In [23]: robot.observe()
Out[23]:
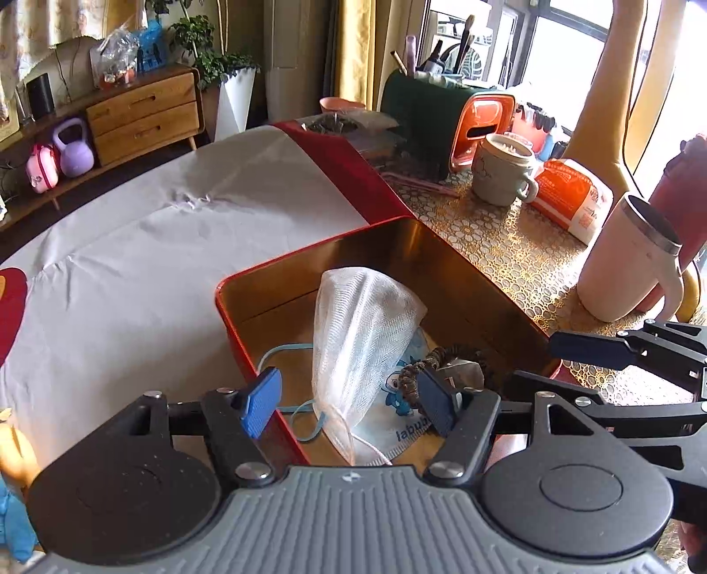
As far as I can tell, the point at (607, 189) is 13.9 in from the camera.
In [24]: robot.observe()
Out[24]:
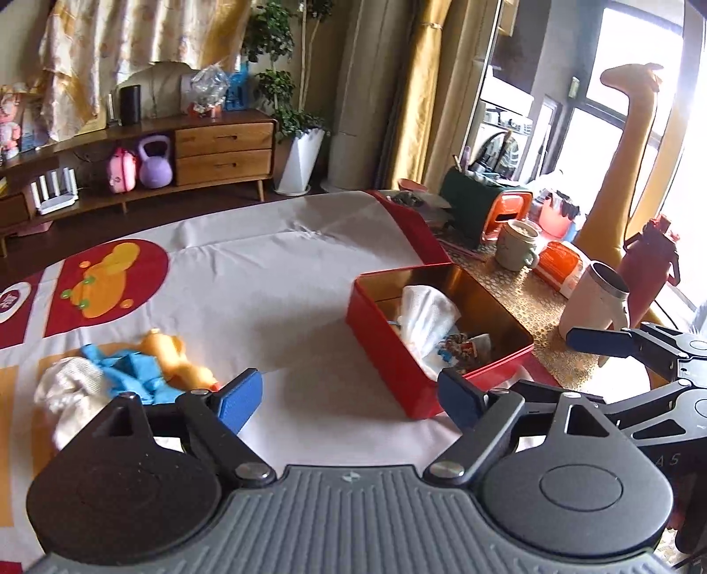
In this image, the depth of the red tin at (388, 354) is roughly 13.5 in.
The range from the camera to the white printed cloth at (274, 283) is 18.2 in.
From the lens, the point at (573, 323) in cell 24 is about 17.5 in away.
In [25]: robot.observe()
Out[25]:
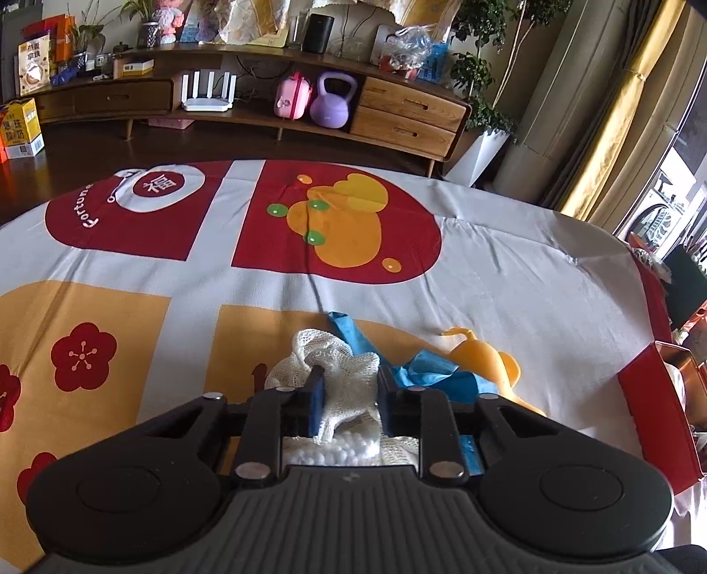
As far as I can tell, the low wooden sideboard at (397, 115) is 50.9 in from the camera.
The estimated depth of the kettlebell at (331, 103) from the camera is 49.1 in.
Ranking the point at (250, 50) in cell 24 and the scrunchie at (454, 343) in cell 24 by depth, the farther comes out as the point at (250, 50) in cell 24.
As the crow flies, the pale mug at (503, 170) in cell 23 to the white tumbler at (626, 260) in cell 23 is 7.8 in.
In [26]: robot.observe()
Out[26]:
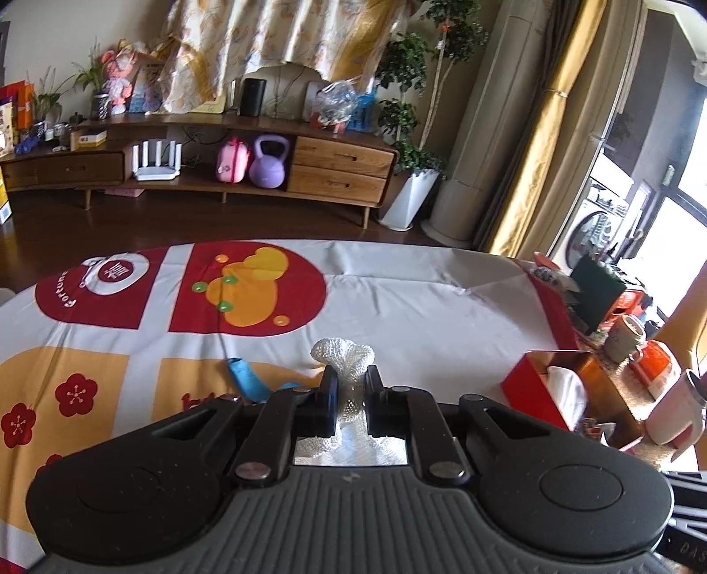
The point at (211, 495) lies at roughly 1.9 in from the camera.
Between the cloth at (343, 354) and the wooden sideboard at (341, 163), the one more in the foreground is the cloth.
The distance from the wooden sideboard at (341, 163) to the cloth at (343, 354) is 59.2 in.
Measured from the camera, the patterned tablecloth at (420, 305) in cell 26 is 19.8 in away.
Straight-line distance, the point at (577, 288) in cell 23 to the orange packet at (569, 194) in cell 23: 6.3 in.
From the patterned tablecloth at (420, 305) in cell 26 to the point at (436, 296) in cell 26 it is 1.8 in.
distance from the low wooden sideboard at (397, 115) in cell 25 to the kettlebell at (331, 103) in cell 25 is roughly 11.5 in
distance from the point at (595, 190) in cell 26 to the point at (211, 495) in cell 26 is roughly 86.1 in
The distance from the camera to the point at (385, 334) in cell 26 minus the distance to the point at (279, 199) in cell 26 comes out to -51.7 in.
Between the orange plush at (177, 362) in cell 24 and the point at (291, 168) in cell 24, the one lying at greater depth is the point at (291, 168) in cell 24.
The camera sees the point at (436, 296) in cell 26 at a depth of 20.9 in.
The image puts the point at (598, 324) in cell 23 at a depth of 11.5 in.
